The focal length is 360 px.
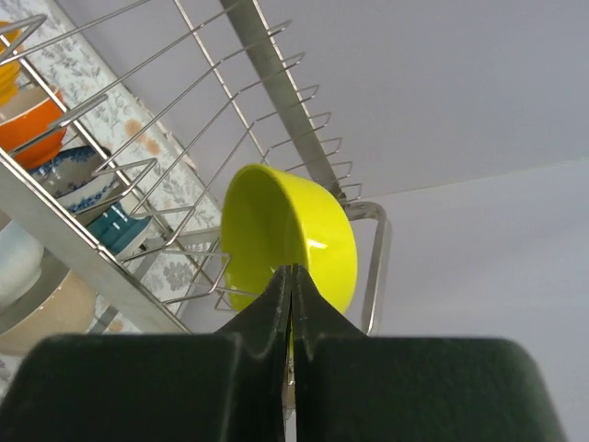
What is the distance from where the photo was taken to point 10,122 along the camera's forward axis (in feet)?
1.08

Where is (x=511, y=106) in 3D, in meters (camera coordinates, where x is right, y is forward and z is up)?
(0.303, 0.501, 0.166)

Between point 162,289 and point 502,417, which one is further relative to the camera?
point 162,289

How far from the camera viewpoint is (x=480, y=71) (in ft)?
1.57

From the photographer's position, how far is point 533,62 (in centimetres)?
45.8

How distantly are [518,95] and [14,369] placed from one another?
724mm

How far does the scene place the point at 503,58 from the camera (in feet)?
1.52

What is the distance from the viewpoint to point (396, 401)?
30mm

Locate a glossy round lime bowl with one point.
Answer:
(276,230)

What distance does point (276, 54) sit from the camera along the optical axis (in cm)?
31.9

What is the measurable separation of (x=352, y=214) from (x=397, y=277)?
0.582ft

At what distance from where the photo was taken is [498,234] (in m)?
0.50

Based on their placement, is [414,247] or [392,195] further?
[392,195]

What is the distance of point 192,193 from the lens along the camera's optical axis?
0.71 meters

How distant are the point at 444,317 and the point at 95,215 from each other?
432 mm

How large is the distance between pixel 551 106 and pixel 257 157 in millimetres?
470

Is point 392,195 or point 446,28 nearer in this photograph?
point 446,28

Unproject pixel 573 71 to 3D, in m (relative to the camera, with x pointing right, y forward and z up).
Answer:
(0.354, 0.454, 0.195)
